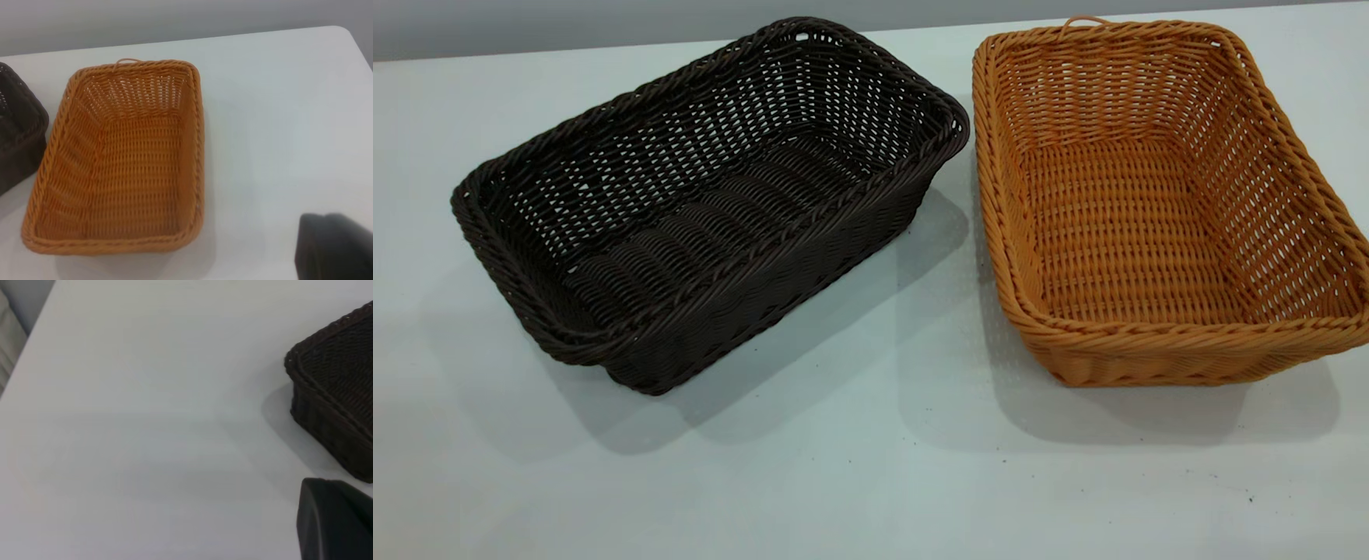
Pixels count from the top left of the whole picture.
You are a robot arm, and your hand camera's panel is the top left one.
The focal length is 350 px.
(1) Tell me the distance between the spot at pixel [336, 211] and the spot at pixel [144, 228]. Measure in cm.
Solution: 23.6 centimetres
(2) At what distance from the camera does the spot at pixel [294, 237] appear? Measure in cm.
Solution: 42.2 centimetres
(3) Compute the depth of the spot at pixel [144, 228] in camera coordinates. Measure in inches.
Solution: 17.3 inches
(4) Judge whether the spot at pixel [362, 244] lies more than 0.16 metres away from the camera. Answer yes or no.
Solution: no
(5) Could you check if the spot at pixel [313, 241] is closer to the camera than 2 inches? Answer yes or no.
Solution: no
